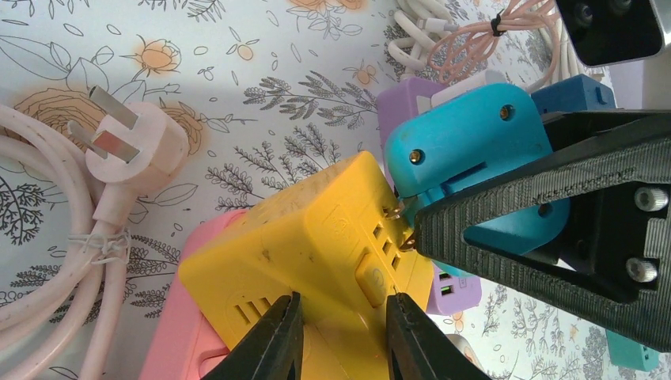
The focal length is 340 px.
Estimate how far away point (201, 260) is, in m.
0.101
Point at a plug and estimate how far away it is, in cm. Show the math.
Location: (138, 142)
Opposite edges: (68, 125), (163, 187)
Size in pixels = √((163 - 68)² + (187 - 125)²) = 113 px
True size ≈ 4.7 cm
Distance = focal length · true size / size in pixels = 340 · 4.7 / 113 = 14.1 cm
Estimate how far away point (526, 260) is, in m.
0.113
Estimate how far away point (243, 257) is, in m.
0.095
